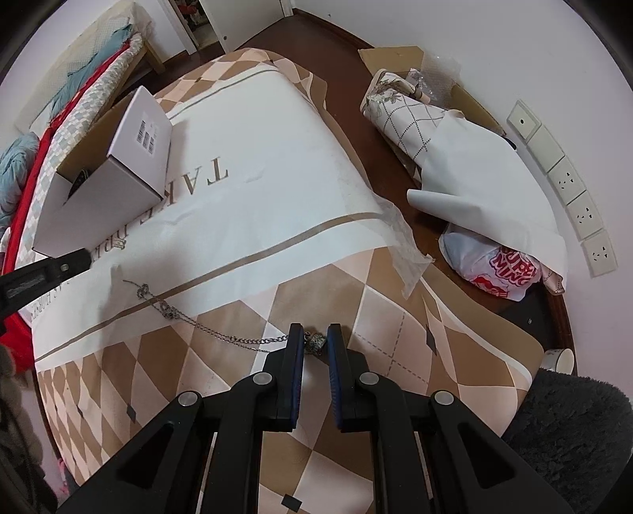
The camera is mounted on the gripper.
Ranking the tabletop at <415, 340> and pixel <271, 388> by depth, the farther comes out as the tabletop at <415, 340>.
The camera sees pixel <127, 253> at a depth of 17cm.
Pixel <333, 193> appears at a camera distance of 15cm.
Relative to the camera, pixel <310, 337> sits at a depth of 13cm.
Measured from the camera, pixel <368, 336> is 12cm away.
